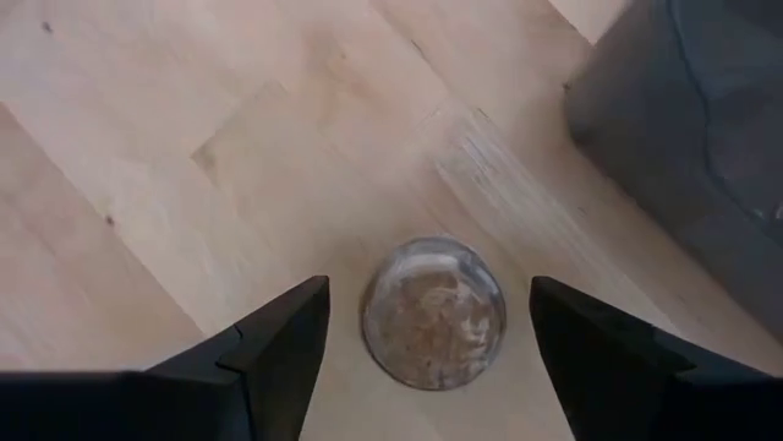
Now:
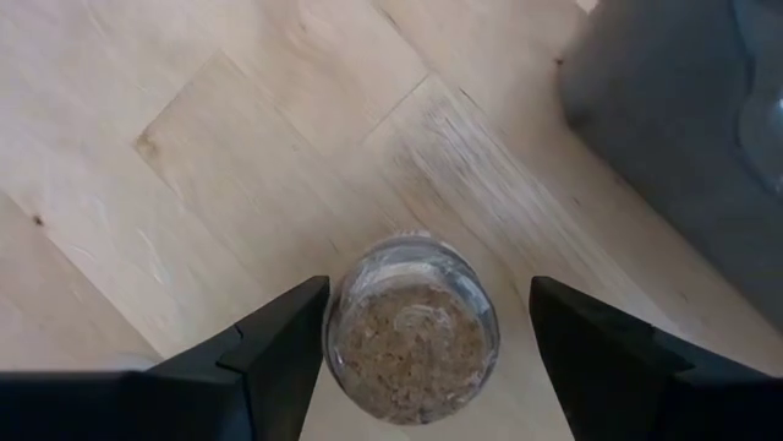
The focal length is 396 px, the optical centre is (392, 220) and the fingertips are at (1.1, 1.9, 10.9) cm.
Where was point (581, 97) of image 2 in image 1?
[585, 119]
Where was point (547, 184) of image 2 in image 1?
[556, 194]
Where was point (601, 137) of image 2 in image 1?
[603, 156]
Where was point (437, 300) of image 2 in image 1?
[457, 285]
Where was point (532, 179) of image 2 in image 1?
[543, 190]
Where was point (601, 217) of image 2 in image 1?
[604, 225]
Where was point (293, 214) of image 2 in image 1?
[329, 217]
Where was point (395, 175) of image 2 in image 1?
[420, 184]
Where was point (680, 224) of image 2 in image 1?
[676, 234]
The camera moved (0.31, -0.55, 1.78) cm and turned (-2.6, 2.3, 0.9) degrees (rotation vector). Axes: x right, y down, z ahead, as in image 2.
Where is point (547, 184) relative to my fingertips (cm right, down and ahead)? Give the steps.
Same point in image 1: (556, 194)
Lens distortion: small
With the camera's turn undone = (556, 194) rotated by (2.6, -2.3, -0.9) degrees = (538, 174)
Shift in y = 174 - 184 = -10 px
Pixels from centre = 174 - 220 = -46 px
Depth = (focal length * move down - pixels from centre * move ahead) / shift = (396 * (-0.55) - (-46) * 1.78) / (-10) = (-217.8 - (-81.88)) / (-10) = -135.92 / (-10) = 13.6 cm
Right of the camera = (x - centre x) * depth / focal length = (547 - 392) * 13.6 / 396 = 5.3 cm
Down from the camera = (y - centre y) * depth / focal length = (184 - 220) * 13.6 / 396 = -1.2 cm
From the fingertips = (right, down, depth) - fingertips = (5.3, -1.2, 13.6) - (1.1, 1.9, 10.9) = (4.2, -3.1, 2.7) cm
Between the fingers? no
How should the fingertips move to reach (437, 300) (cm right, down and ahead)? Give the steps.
Same point in image 1: (457, 285)
Lens distortion: small
With the camera's turn undone = (457, 285) rotated by (2.6, -2.3, -0.9) degrees = (441, 265)
Shift in y = 265 - 300 = -35 px
Pixels from centre = 265 - 220 = 45 px
Depth = (focal length * move down - pixels from centre * move ahead) / shift = (396 * (-0.55) - 45 * 1.78) / (-35) = (-217.8 - 80.1) / (-35) = -297.9 / (-35) = 8.5 cm
Right of the camera = (x - centre x) * depth / focal length = (437 - 392) * 8.5 / 396 = 1.0 cm
Down from the camera = (y - centre y) * depth / focal length = (300 - 220) * 8.5 / 396 = 1.7 cm
From the fingertips = (right, down, depth) - fingertips = (1.0, 1.7, 8.5) - (1.1, 1.9, 10.9) = (-0.1, -0.2, -2.4) cm
Between the fingers? yes
